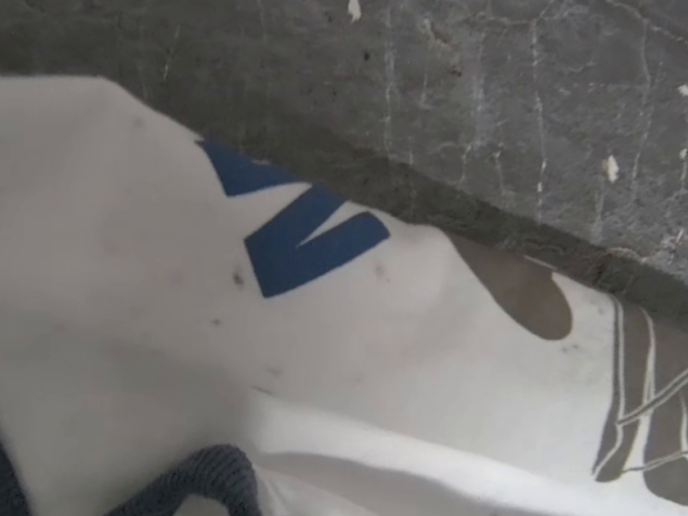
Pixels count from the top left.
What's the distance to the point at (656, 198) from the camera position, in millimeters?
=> 144
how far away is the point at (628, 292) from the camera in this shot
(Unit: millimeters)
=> 143
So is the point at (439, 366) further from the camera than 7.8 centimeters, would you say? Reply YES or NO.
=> YES
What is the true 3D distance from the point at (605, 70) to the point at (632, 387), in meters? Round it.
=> 0.07
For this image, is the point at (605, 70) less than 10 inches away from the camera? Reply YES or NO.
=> YES
